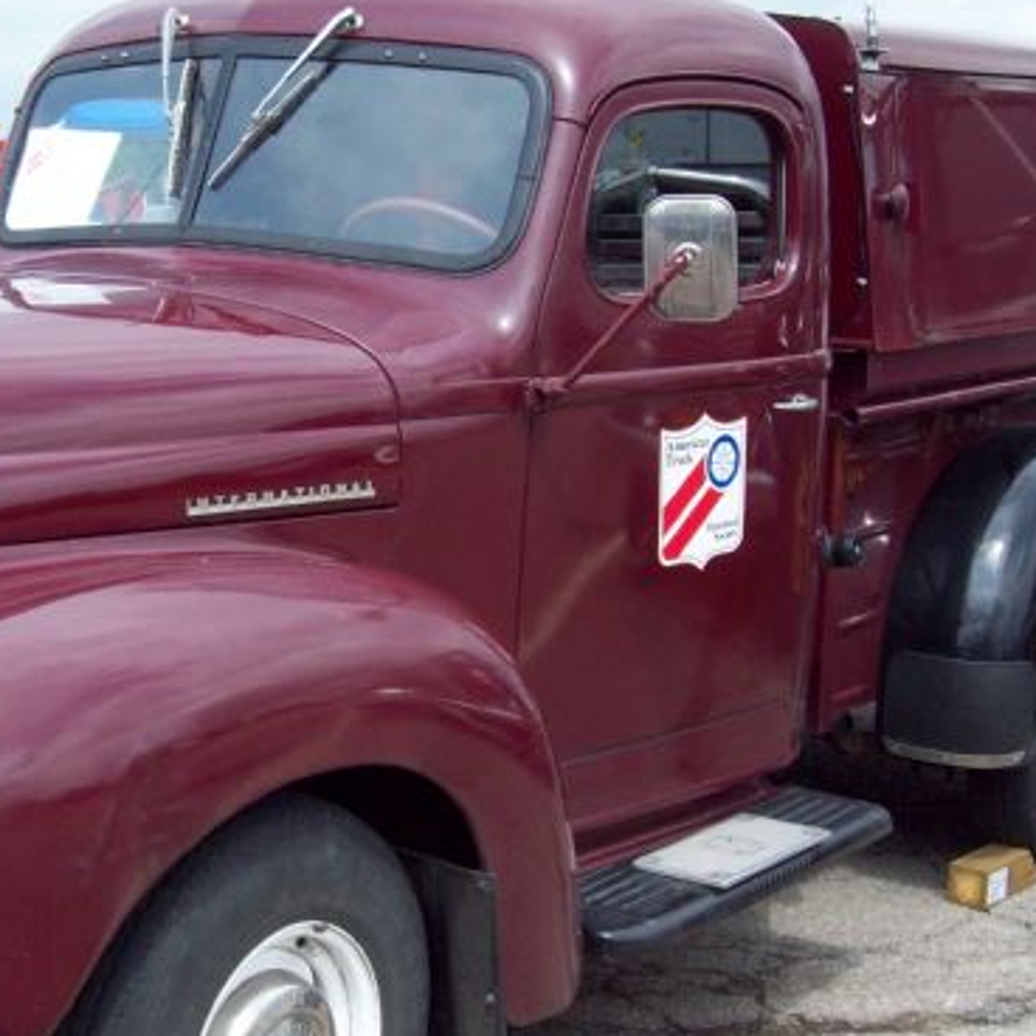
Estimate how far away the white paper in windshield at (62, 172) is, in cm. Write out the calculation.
Edges: (7, 227), (121, 134)
Physical span ~ 31.4 cm
Span in pixels = sqrt((121 - 7)**2 + (227 - 134)**2) = 147 px
Focal length ~ 2140 px
Depth = focal length * physical span / span in pixels = 2140 * 31.4 / 147 = 457.1 cm
